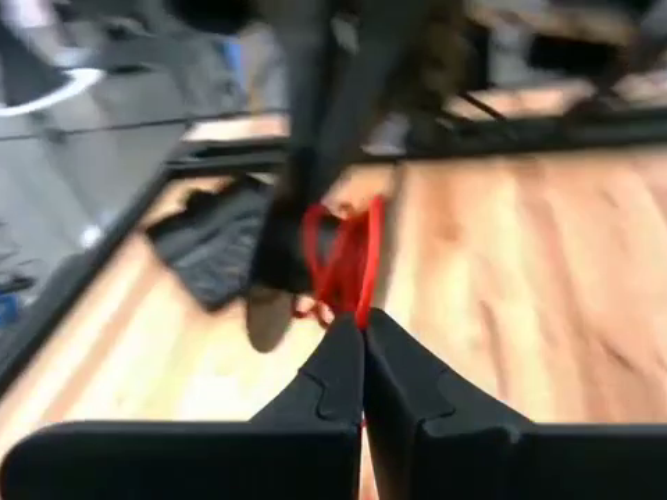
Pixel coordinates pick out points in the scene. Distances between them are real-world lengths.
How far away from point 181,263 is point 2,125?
3694mm

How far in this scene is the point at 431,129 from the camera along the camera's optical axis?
22.23 inches

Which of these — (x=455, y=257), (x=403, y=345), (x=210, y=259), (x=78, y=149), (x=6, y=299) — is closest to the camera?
(x=403, y=345)

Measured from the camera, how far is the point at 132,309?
0.458m

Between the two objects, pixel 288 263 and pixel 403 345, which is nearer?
pixel 403 345

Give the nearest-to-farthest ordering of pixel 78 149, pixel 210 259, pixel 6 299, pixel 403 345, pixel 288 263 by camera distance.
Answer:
pixel 403 345
pixel 288 263
pixel 210 259
pixel 6 299
pixel 78 149

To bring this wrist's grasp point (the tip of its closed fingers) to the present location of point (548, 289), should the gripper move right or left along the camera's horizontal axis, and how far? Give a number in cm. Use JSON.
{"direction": "right", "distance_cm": 17.3}

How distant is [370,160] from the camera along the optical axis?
22.85 inches

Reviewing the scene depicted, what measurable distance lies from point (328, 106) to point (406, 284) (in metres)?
0.287

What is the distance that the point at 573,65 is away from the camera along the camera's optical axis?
6.67 inches

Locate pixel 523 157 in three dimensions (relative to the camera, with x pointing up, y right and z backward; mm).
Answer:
(109, 223, -534)

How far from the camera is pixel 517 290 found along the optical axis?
0.387 meters

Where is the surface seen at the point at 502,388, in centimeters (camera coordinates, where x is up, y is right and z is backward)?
(-9.9, 12.0, -32.3)

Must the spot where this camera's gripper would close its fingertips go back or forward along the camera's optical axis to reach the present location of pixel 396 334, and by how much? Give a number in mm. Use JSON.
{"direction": "back", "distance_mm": 20}

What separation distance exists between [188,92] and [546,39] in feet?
9.482

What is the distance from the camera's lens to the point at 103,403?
374 millimetres

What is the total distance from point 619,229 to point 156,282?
46.4cm

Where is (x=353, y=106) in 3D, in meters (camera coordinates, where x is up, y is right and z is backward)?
(0.046, 0.006, -0.145)

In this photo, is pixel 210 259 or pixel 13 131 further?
pixel 13 131

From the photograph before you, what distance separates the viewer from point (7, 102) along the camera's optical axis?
151.6 centimetres

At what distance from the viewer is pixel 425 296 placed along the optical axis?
400mm

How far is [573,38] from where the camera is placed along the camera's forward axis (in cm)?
16.4

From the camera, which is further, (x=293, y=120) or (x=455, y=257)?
(x=455, y=257)

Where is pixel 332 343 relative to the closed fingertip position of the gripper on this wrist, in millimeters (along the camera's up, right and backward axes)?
(3, -7, 26)

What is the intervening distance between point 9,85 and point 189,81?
4.321 ft

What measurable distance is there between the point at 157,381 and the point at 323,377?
360mm

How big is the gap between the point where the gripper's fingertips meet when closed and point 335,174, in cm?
5.9
